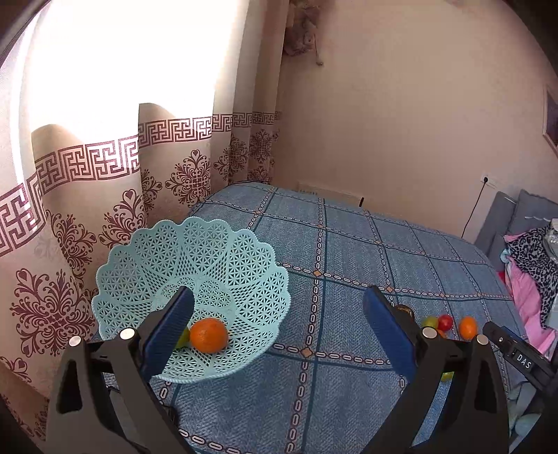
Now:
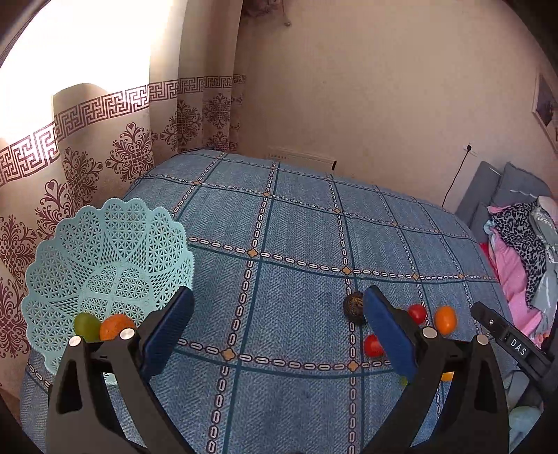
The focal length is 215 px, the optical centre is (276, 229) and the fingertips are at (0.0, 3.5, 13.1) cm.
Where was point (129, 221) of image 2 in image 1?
[209, 239]
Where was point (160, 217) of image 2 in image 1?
[244, 238]
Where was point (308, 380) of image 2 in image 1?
[368, 372]
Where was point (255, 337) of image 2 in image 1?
[327, 338]
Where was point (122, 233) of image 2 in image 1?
[200, 249]
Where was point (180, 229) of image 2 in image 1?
[268, 249]
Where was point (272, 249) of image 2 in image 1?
[332, 271]
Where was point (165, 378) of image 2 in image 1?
[252, 374]
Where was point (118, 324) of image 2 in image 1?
[209, 328]
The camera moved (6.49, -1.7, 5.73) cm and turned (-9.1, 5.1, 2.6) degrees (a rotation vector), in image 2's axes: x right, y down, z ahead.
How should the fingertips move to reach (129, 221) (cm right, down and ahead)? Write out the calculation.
Same point in image 1: (209, 239)
Lens distortion: too large to triangulate
Estimated depth ≈ 22.5 cm
Right of the camera ≈ -18.4 cm
Down from the camera ≈ -0.9 cm
From the fingertips = (right, down, depth) − fingertips = (-18.4, -0.9, 22.5) − (0.0, 3.5, 13.1) = (-18.4, -4.4, 9.4) cm
Is that point where the fingertips would close? no
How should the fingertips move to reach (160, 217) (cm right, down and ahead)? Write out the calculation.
Same point in image 1: (244, 238)
Lens distortion: too large to triangulate
Estimated depth ≈ 22.1 cm
Right of the camera ≈ -13.3 cm
Down from the camera ≈ -1.3 cm
From the fingertips = (right, down, depth) − fingertips = (-13.3, -1.3, 22.1) − (0.0, 3.5, 13.1) = (-13.3, -4.8, 9.0) cm
Is that point where the fingertips would close? no
